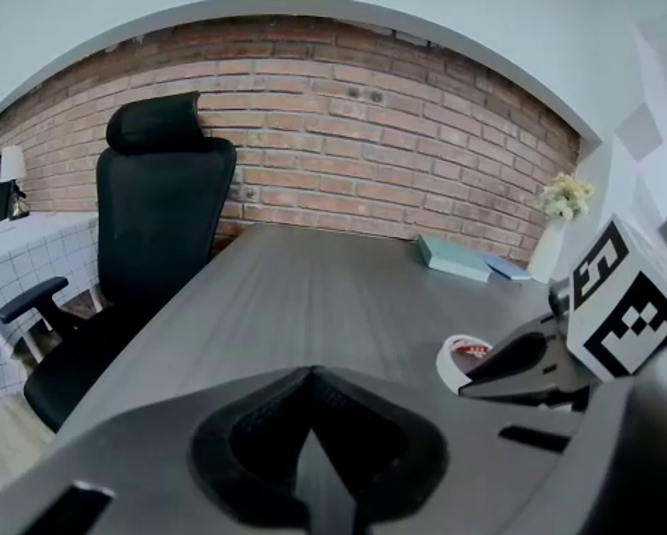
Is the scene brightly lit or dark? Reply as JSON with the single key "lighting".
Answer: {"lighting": "bright"}
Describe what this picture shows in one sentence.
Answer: A wide-angle view from behind a gripper shows a grey tabletop with a roll of tape and a few other items, next to an office chair and in front of a brick wall.
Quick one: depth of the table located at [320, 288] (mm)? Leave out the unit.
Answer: 337
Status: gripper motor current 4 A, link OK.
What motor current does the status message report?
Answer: 4 A
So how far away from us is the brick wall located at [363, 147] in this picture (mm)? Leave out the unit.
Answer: 604
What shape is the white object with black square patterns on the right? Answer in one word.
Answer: Cube
